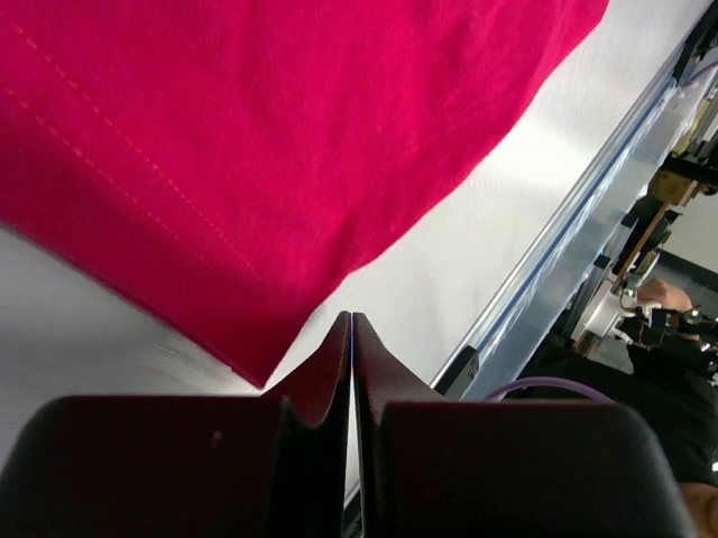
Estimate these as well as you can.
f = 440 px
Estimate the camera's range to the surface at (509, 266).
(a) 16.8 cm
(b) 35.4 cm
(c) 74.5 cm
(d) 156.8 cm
b
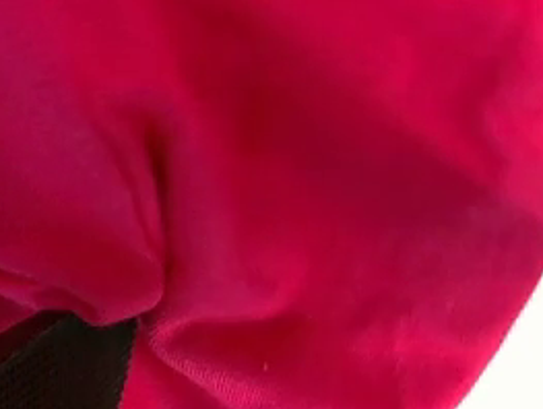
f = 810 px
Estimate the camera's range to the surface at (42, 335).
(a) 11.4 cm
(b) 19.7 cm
a
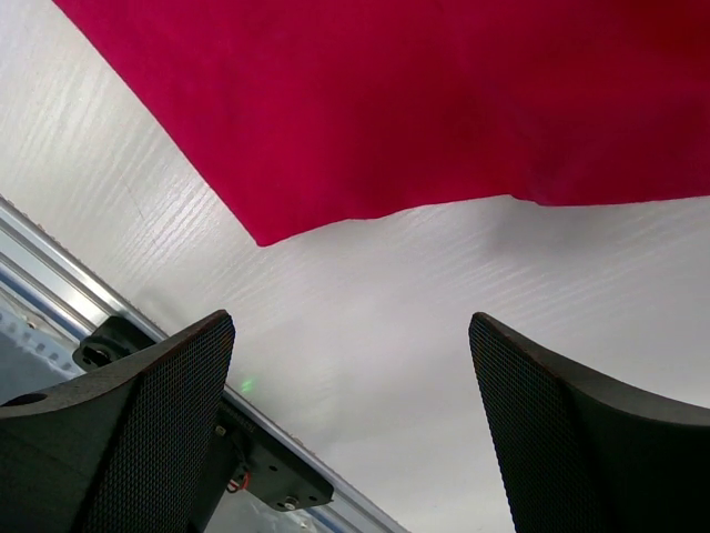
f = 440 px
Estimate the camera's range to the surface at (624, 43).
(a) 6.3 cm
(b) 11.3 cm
b
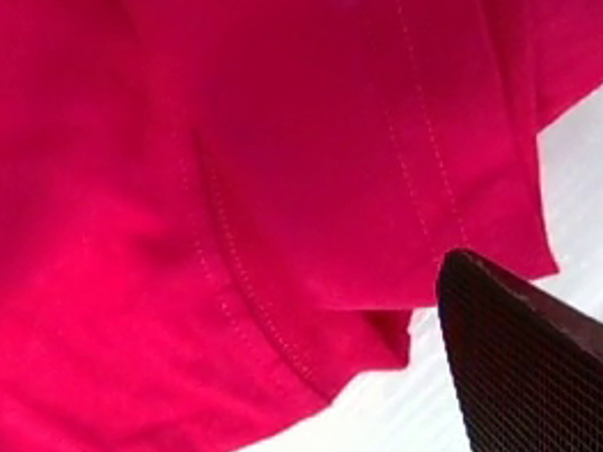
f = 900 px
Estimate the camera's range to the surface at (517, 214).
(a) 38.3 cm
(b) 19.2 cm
b
